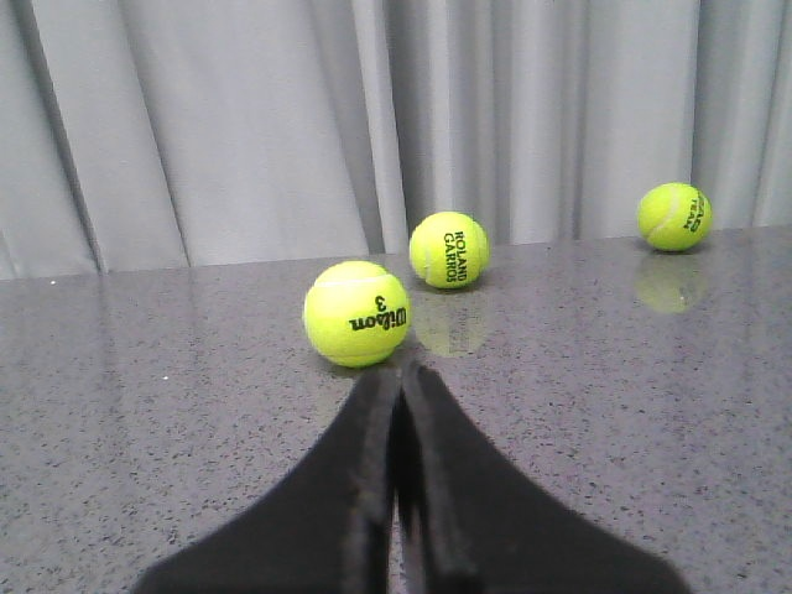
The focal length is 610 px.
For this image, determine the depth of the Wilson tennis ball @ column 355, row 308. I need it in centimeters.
~36.1 cm
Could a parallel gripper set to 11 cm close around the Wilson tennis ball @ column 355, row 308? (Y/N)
Y
